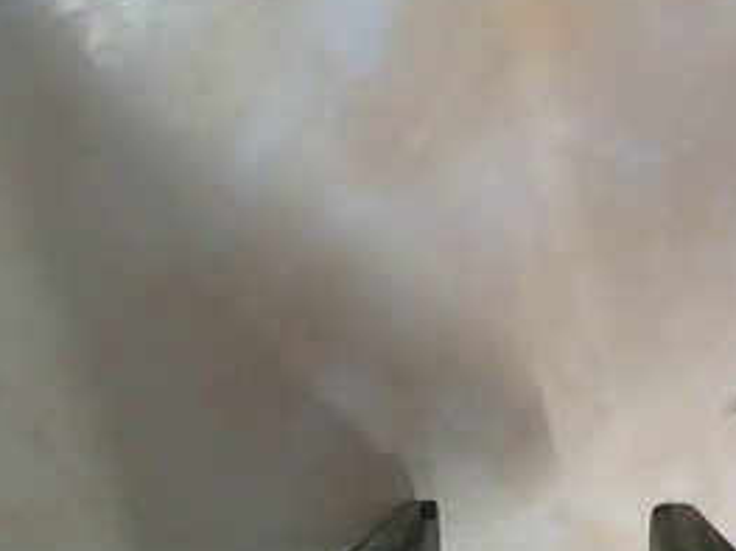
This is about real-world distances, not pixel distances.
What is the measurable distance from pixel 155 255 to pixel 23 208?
0.014 metres

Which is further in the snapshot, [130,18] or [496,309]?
[496,309]

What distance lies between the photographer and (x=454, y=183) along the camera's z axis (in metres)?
0.133

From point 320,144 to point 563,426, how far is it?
0.060m

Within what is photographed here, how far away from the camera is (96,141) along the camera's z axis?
11.1 cm

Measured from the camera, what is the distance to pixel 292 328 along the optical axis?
5.09 inches

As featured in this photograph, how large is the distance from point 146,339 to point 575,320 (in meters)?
0.059

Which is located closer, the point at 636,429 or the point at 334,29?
the point at 334,29

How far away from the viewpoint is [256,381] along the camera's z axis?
0.129m

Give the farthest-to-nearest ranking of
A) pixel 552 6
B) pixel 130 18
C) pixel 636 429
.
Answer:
pixel 636 429 > pixel 552 6 > pixel 130 18

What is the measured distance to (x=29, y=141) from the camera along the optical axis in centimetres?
10.9

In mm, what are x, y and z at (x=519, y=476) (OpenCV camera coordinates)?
(22, 29, 157)

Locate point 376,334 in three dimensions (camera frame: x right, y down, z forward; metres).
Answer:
(0.001, 0.007, 0.135)

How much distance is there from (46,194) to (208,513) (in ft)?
0.141

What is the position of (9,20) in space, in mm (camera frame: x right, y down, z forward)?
(-30, -22, 104)

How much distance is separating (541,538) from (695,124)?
6.6 cm

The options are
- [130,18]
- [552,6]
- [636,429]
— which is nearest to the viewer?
[130,18]

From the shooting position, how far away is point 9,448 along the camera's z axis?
0.118 meters

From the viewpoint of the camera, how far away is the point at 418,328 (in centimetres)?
13.8

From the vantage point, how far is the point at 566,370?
153 mm

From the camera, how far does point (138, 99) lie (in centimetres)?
11.2

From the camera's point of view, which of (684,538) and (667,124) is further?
(667,124)

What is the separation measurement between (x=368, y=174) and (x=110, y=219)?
28 mm
